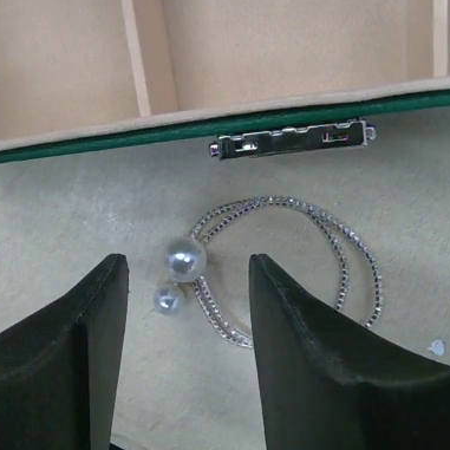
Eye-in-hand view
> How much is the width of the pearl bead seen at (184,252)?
14 mm
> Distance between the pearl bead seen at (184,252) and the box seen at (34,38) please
88 mm
